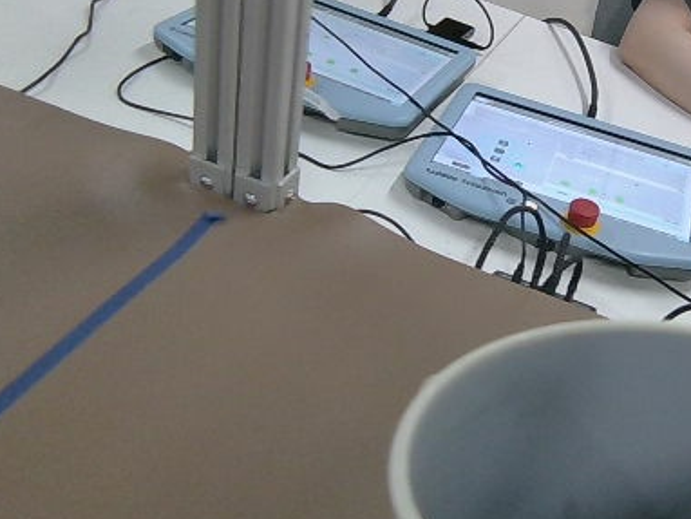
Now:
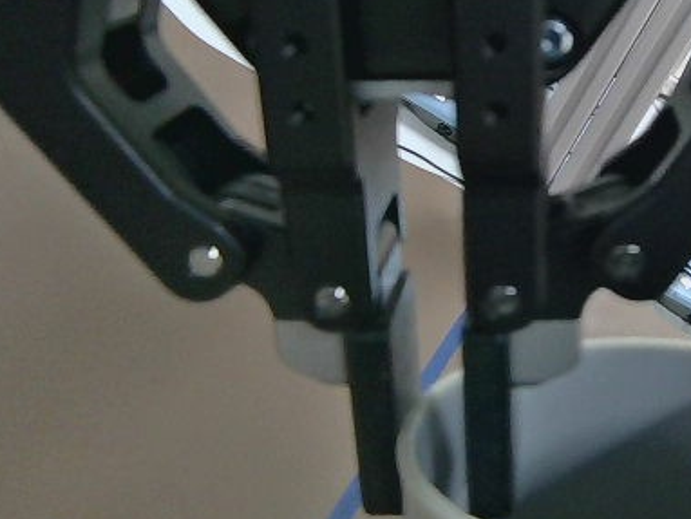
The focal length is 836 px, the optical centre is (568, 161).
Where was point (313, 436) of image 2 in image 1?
out of view
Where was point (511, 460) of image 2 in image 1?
out of view
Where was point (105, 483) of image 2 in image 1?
out of view
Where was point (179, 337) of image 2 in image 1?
out of view
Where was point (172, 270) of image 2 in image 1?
out of view
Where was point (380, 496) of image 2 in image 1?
out of view
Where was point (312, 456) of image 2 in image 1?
out of view
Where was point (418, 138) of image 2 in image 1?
hidden
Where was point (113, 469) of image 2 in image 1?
out of view
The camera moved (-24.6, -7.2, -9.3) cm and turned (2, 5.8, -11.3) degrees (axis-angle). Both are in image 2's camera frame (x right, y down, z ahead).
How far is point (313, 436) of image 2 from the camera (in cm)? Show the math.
In image 1: out of view, so can't triangulate
Depth by eye: about 42.5 cm
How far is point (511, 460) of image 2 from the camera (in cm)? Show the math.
In image 1: out of view, so can't triangulate
Depth by eye: about 13.8 cm
